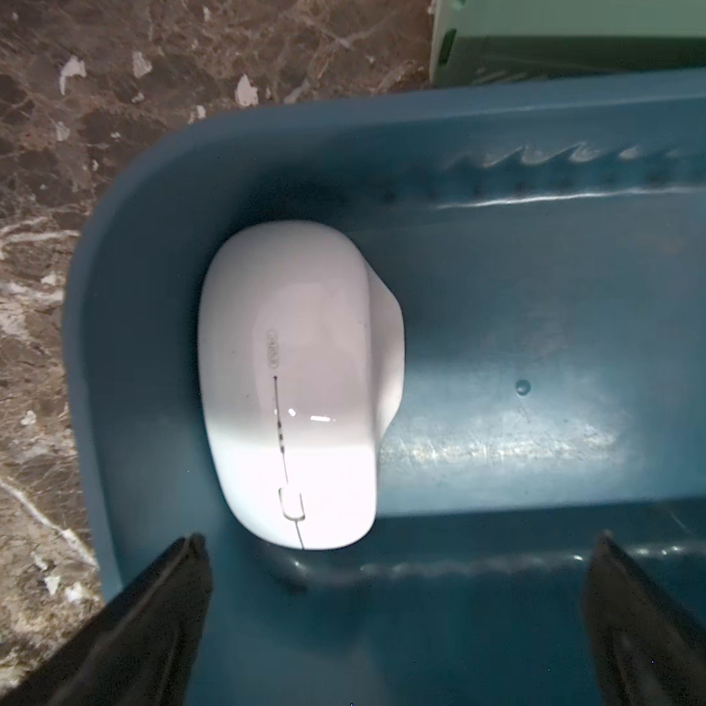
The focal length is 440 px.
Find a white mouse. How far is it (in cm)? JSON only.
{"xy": [299, 316], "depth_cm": 12.9}
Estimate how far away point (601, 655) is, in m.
0.090
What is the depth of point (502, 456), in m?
0.168
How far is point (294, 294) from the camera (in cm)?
13.0
